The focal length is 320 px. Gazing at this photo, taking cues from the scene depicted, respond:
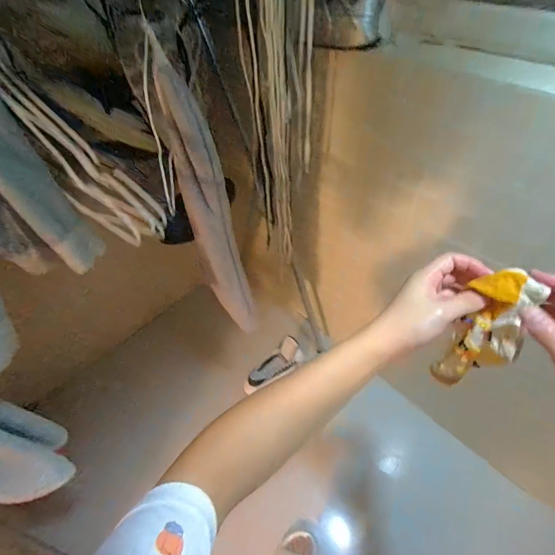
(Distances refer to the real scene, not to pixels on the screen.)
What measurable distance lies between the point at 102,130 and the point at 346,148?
0.54 metres

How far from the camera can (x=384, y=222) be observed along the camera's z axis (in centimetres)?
88.2

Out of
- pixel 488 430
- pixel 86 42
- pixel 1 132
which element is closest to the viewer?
pixel 1 132

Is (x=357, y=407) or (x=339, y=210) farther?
(x=357, y=407)

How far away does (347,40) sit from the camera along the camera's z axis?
60.8 cm

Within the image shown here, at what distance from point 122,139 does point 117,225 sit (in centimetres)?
45.7

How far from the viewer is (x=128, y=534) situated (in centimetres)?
23.9

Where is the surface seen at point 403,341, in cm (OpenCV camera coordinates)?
(12.0, 6.0, 30.3)

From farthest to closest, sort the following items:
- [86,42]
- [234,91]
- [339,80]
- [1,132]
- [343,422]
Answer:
[343,422]
[234,91]
[339,80]
[86,42]
[1,132]

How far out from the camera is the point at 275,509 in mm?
1095

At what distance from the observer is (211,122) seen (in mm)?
898

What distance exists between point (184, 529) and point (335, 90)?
780 mm

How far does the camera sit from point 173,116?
447 millimetres

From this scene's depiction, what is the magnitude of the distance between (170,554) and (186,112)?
1.583ft

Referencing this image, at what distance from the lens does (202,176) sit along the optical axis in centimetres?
51.3

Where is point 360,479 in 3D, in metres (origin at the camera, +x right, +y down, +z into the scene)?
(0.284, 0.694, 1.101)

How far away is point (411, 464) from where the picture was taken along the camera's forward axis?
105.8 centimetres

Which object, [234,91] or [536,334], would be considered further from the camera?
[234,91]

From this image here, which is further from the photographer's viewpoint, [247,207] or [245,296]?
[247,207]

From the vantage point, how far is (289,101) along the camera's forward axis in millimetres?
630

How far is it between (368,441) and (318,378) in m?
1.00

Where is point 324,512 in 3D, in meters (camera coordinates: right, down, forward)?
(0.158, 0.791, 1.079)

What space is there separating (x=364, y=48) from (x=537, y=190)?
403 millimetres
